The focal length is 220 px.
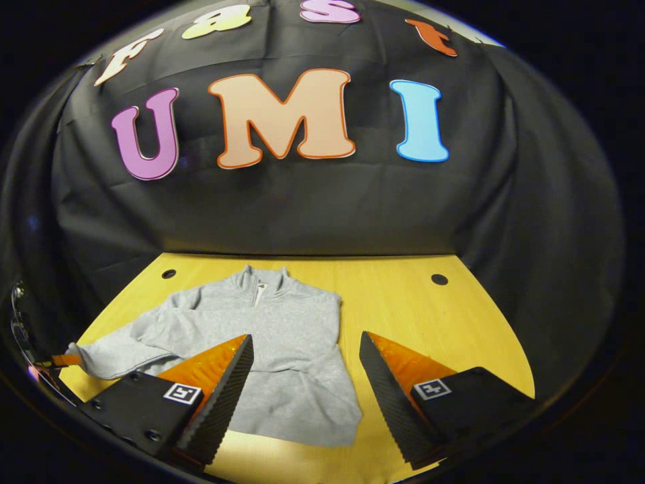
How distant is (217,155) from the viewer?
1.554 feet

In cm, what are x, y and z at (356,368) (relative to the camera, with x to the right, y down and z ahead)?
(6.7, 25.9, 32.9)

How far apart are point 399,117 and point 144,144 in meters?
0.751

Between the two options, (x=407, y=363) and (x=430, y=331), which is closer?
(x=407, y=363)

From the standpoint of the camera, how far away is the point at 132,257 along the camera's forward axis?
1.902 feet

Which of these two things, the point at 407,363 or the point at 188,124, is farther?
the point at 188,124

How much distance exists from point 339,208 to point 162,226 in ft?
1.850

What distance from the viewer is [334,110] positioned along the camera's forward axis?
18.85 inches

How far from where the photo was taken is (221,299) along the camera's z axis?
448 mm

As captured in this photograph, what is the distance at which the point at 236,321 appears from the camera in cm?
39.7

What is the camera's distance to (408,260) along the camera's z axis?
673 millimetres

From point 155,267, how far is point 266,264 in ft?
1.374

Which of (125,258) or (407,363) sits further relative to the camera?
(125,258)

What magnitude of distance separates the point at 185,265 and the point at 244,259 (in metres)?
0.216

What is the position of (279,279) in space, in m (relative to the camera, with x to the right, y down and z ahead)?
(-0.110, 0.110, 0.546)

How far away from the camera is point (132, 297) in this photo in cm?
43.6

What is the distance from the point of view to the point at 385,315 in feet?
1.487
